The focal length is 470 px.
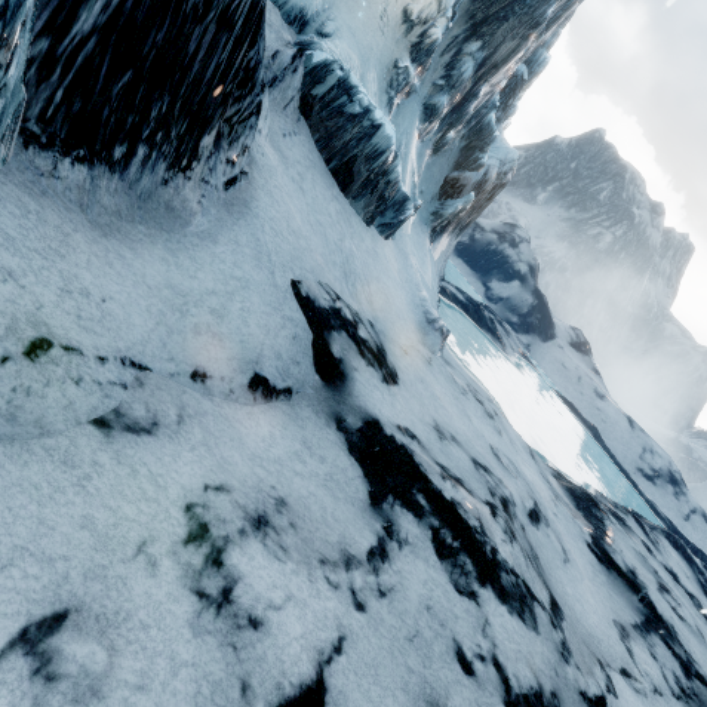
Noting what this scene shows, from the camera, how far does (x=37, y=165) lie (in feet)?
11.6

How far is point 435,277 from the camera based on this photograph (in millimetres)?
15686

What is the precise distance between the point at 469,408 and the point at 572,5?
15.5 meters

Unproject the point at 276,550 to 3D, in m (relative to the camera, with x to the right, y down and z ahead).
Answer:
(-0.61, 1.53, 3.68)

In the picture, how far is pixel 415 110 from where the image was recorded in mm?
12923

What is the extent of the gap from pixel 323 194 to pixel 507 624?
717cm

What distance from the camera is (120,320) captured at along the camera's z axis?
3.84 meters

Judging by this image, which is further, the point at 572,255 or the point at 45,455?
the point at 572,255

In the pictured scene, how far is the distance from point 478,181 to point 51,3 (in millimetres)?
15279

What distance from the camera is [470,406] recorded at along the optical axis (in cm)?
1122

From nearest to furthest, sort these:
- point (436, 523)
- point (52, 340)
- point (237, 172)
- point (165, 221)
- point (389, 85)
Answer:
point (52, 340) < point (165, 221) < point (436, 523) < point (237, 172) < point (389, 85)

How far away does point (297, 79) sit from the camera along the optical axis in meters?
8.06

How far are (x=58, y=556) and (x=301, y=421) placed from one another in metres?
2.95

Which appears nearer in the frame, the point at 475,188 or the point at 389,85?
the point at 389,85

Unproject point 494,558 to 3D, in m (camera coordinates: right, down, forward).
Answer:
(1.69, 2.48, 5.91)

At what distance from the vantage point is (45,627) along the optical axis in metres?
2.30

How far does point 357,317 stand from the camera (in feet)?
26.3

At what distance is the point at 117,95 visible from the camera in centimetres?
380

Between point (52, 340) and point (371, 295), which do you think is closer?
point (52, 340)

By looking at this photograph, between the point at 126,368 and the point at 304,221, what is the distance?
4.64 m

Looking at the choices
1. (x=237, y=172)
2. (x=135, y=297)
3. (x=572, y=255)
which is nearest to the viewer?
(x=135, y=297)

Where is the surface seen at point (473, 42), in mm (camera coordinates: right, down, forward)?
(3275, -8596, 13222)

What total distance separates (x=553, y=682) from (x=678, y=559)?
20.7 metres
